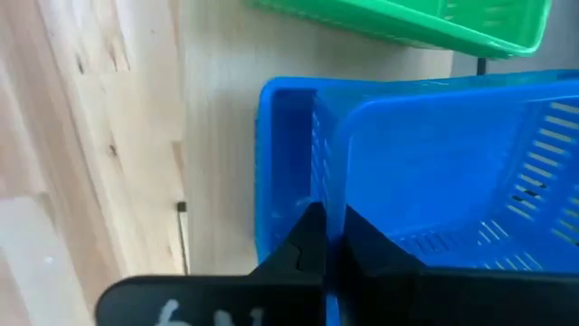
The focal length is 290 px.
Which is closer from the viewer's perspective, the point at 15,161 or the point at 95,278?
the point at 15,161

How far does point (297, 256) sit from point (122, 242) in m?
0.30

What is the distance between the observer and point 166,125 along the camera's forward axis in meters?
0.29

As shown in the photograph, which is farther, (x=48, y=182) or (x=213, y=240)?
(x=213, y=240)

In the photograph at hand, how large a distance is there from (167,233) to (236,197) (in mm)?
83

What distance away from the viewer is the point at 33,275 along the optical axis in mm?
274

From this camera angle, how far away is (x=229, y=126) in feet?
1.05

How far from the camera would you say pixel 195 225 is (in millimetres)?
330

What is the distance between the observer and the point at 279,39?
12.43 inches

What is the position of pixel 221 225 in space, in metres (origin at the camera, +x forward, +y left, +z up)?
(0.344, 0.082, -0.072)

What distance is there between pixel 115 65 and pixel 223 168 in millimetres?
141

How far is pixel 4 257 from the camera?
0.26 meters

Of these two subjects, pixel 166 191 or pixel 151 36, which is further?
pixel 166 191

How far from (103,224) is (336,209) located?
0.960ft

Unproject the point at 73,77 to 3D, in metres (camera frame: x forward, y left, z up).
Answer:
(0.250, 0.187, 0.075)

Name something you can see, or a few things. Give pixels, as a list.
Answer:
- blue basket (452, 172)

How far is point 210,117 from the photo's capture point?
12.11 inches

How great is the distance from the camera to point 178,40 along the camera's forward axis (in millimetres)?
277
